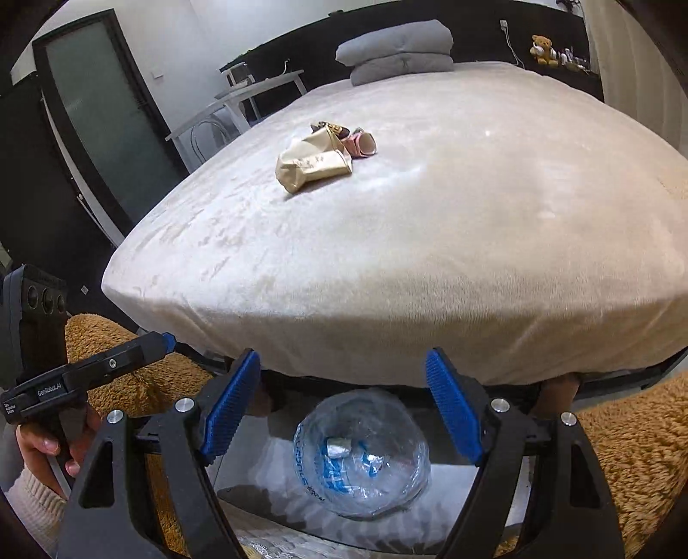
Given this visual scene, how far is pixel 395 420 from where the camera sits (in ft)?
1.50

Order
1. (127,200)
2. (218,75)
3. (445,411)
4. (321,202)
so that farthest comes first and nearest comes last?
(218,75) → (127,200) → (321,202) → (445,411)

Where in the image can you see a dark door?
(99, 121)

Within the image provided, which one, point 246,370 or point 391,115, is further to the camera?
point 391,115

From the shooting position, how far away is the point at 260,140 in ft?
2.20

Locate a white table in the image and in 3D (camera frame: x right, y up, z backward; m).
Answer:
(269, 84), at (-0.441, 1.255, -1.251)

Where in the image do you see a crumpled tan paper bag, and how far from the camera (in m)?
(314,166), 0.287 m

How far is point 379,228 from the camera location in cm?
23.4

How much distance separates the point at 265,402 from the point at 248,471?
0.22 m

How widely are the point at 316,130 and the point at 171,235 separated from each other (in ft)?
0.98

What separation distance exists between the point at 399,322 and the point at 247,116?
2420 millimetres

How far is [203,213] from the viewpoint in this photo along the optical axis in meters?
0.39

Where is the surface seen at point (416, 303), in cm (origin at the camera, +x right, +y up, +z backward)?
(6.0, -1.4, -20.2)

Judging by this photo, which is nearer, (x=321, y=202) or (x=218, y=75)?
(x=321, y=202)

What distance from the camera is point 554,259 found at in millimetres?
159

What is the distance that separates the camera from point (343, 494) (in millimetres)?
423

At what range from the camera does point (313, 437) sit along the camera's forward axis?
0.48 metres

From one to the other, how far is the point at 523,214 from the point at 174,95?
2.15 m

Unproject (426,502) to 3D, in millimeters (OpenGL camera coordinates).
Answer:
(176, -448, -383)

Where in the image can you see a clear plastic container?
(366, 452)

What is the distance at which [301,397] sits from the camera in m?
0.65

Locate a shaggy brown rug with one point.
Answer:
(624, 452)
